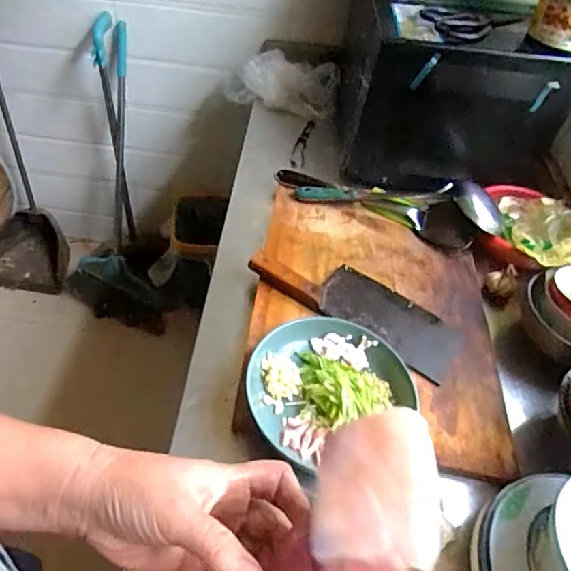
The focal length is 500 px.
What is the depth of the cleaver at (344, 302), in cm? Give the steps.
Edges: (255, 256), (448, 372)
Physical span ~ 31.2 cm
Span in the image = sqrt((448 - 255)**2 + (372 - 256)**2) = 225 px
Depth = focal length * physical span / span in the image = 500 * 31.2 / 225 = 69.3 cm
